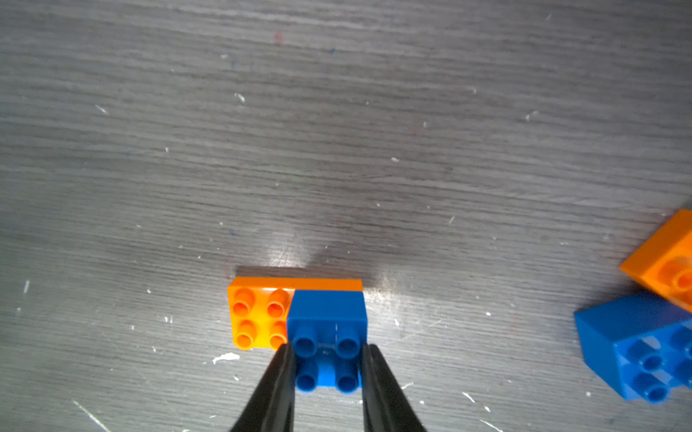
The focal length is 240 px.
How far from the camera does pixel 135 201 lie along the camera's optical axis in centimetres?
11.4

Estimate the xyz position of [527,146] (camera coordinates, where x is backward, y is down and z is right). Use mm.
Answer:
(-97, -27, 76)

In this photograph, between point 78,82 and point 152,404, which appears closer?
point 78,82

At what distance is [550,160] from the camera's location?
0.098 metres

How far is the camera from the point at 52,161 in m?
0.112

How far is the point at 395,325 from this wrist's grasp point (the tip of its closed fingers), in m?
0.040

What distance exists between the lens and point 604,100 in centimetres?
9.1

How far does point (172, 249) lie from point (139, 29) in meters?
0.087

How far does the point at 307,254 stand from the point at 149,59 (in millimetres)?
100

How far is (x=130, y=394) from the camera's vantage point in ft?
0.483

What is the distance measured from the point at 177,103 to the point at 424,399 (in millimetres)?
183

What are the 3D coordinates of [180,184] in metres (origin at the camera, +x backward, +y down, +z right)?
(-0.111, -0.014, -0.072)

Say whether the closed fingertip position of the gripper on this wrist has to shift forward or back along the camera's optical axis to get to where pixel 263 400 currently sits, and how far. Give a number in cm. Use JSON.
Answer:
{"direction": "back", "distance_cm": 2.8}

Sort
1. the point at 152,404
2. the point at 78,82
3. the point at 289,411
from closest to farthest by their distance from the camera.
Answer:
the point at 289,411 → the point at 78,82 → the point at 152,404

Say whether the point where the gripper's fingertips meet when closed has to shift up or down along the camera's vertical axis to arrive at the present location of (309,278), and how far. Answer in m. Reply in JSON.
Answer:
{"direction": "up", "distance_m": 0.023}

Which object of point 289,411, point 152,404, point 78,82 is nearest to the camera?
point 289,411

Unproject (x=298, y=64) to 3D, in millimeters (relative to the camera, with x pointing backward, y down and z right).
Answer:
(-95, -56, -15)

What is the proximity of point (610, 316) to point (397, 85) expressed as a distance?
0.133 meters

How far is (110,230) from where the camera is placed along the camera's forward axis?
4.69 inches

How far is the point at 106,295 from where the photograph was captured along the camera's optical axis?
5.09 inches

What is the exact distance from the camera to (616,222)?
0.103m

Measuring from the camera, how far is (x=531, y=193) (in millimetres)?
102

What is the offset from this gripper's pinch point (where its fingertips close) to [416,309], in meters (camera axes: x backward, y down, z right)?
(-0.025, -0.008, 0.038)

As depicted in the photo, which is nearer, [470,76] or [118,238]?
[470,76]

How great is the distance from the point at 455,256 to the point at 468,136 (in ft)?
0.162

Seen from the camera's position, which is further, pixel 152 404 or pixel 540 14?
pixel 152 404

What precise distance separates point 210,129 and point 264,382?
9.3 centimetres
